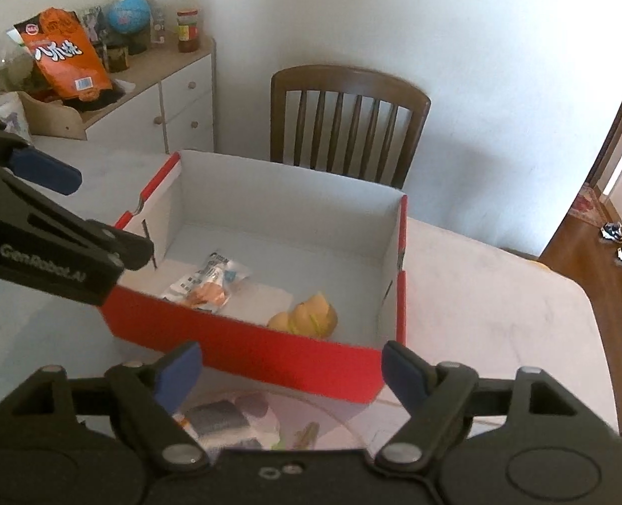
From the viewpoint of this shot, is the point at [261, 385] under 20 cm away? no
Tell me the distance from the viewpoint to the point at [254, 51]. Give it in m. Around 1.029 m.
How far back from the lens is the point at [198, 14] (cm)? It's 96.6 cm away.
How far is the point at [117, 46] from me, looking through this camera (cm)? Around 81.6 cm.
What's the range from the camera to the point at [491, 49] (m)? About 0.831 m from the camera.
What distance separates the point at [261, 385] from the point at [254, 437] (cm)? Best guess: 8.6 cm.
